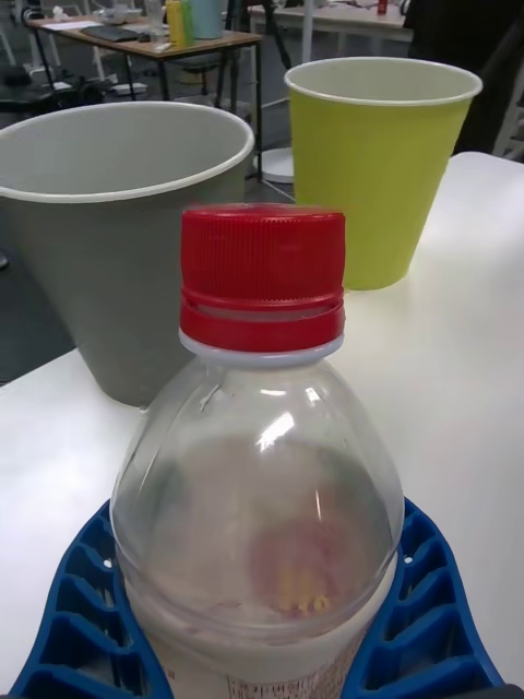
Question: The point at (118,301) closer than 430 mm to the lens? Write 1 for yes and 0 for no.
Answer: 1

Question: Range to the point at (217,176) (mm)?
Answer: About 281 mm from the camera.

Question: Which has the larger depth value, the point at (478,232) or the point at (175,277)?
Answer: The point at (478,232) is the more distant one.

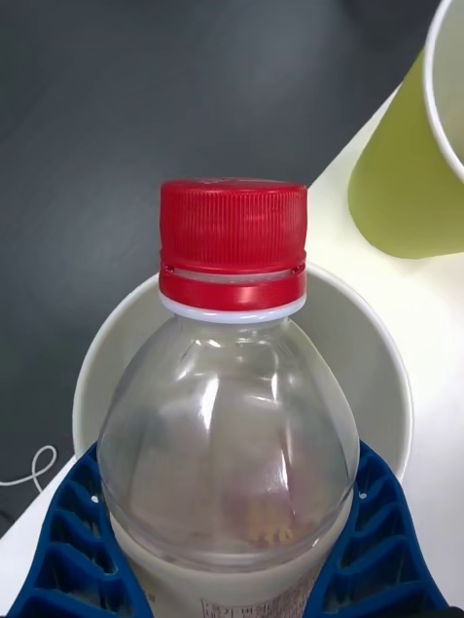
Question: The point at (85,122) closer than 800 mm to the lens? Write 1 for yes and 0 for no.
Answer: 0

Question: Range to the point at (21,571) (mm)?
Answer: About 439 mm from the camera.

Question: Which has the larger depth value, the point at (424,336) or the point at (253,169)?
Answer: The point at (253,169) is the more distant one.

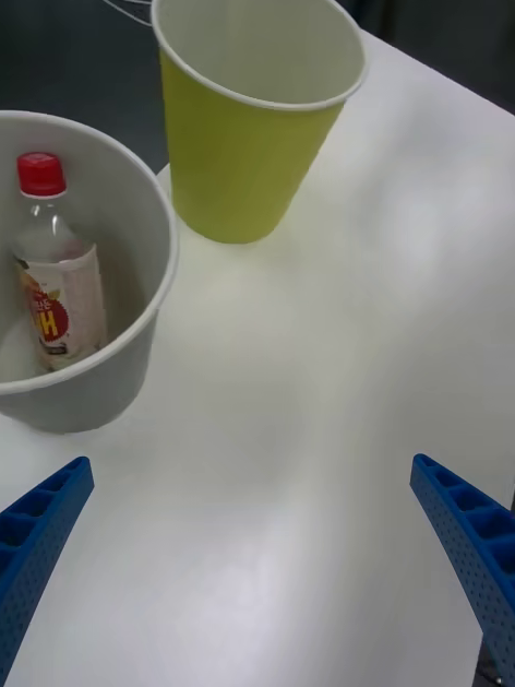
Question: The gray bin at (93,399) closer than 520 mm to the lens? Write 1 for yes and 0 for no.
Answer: 1

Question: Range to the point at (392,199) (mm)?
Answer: About 677 mm from the camera.

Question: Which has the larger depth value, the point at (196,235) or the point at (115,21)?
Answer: The point at (115,21) is the more distant one.

